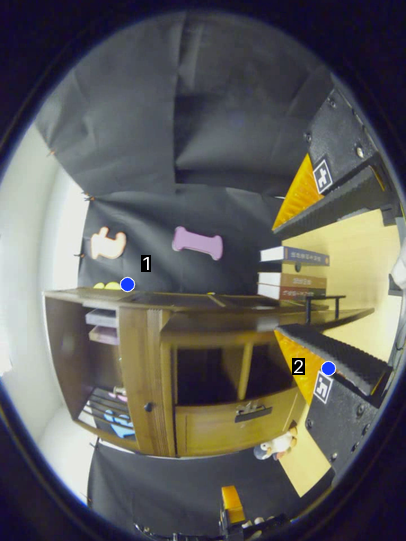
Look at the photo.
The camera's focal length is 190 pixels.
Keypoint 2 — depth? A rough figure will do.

The camera sees keypoint 2 at a depth of 0.06 metres.

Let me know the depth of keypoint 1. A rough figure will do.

The camera's distance to keypoint 1 comes out to 1.04 metres.

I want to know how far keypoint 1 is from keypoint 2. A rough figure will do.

Measured in 3D, the distance from keypoint 1 to keypoint 2 is 1.15 metres.

